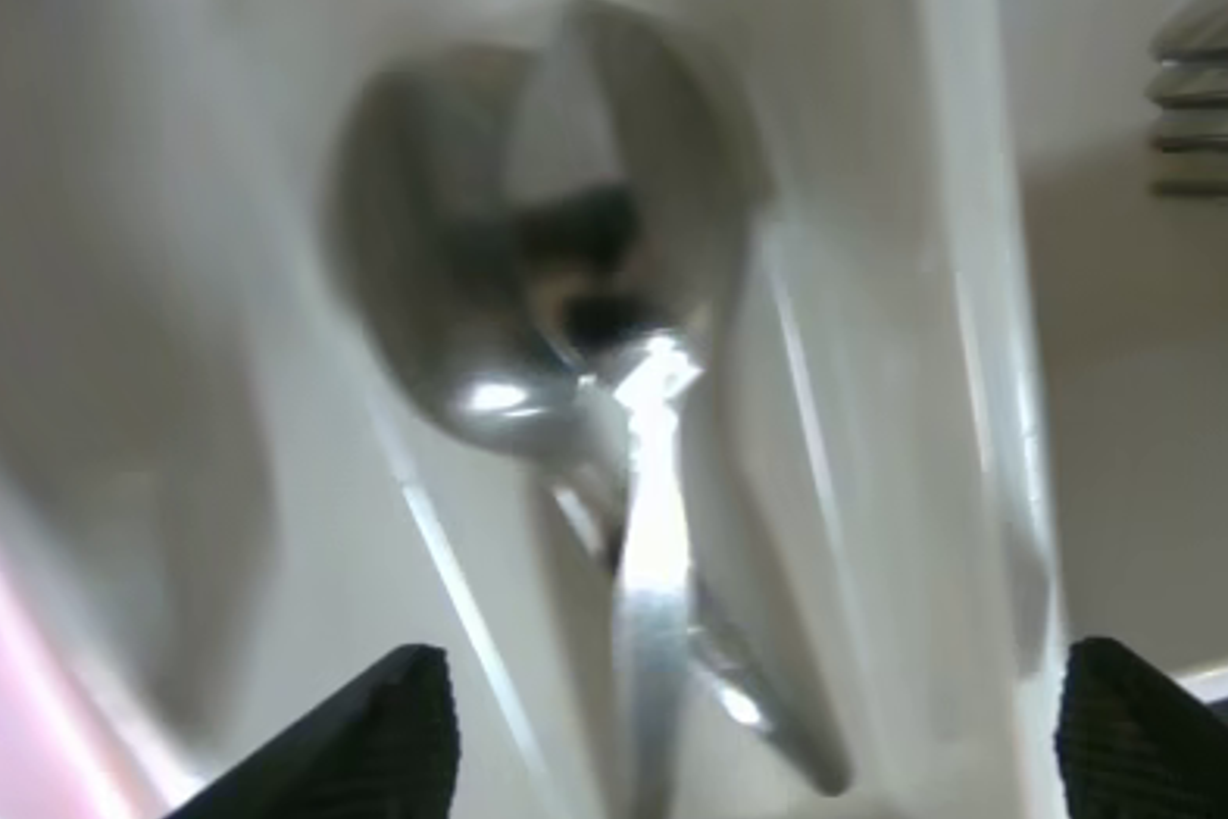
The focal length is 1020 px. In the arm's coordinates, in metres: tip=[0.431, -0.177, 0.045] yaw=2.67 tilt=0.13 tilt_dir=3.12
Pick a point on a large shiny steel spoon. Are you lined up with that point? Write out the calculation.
Large shiny steel spoon: at (620, 179)
Spot straight below the gripper: (717, 447)
Error right in the picture ≈ -0.011 m
Error up in the picture ≈ 0.038 m
Picture right, in the arm's axes = (cos(yaw), sin(yaw)) = (cos(2.67), sin(2.67)) = (-0.891, 0.454)
Picture up, in the arm's axes = (-sin(yaw), cos(yaw)) = (-0.454, -0.891)
Move = error right · picture right + error up · picture up = -0.011 · (-0.891, 0.454) + 0.038 · (-0.454, -0.891) = (-0.007, -0.039) m
Goal = tip + move = (0.431, -0.177) + (-0.007, -0.039) = (0.424, -0.216) m
Distance to move = √((-0.007)² + (-0.039)²) = 0.040 m
Lined up (within 0.02 m)? 0.040 ≥ 0.02, so no
